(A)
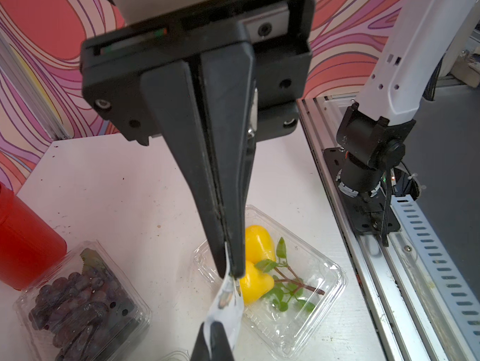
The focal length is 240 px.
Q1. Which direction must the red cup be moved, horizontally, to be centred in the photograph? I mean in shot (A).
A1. Right.

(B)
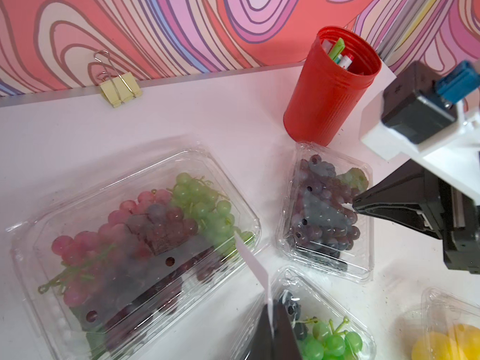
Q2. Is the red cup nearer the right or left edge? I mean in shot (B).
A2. Right.

